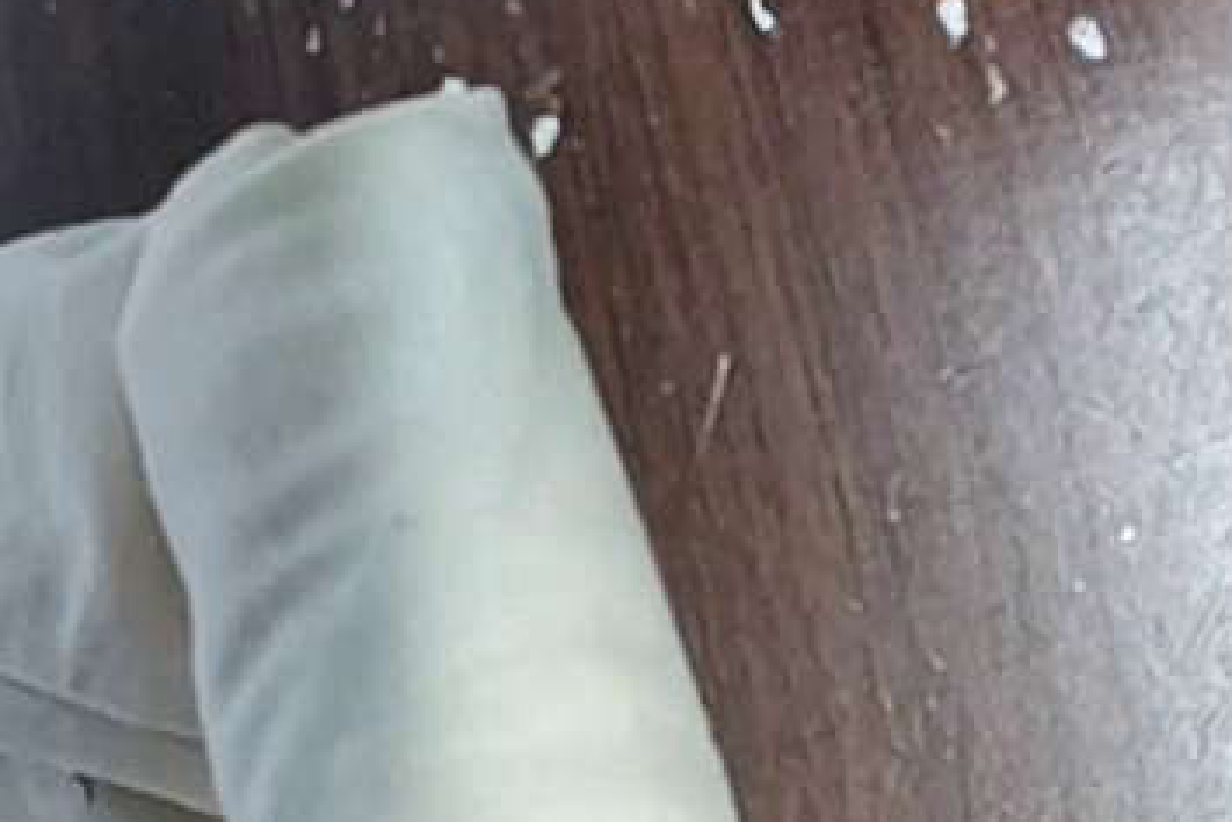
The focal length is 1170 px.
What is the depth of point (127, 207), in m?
0.112
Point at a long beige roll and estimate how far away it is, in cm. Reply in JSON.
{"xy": [475, 802], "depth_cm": 7.2}
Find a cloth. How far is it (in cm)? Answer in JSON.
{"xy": [290, 402], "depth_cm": 7.2}
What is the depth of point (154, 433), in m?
0.076
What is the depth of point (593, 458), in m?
0.082
